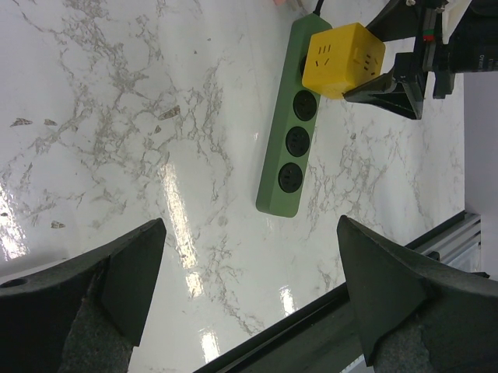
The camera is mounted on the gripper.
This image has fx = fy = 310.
How far across, left or right, is the yellow cube near [345, 58] from the jaws in metres?
The off-center distance of the yellow cube near [345, 58] from the gripper centerline is 0.092 m right.
Relative to my fingertips, how far to the side is the green power strip near [296, 108] in metres?
For the fingers to line up with the green power strip near [296, 108], the hand should shift 0.054 m right.
how much further does the gripper need to advance to be level with the yellow cube near [345, 58]
I need it in metres.
Along the tool axis, the yellow cube near [345, 58] sits beyond the tool tip by 0.207 m.
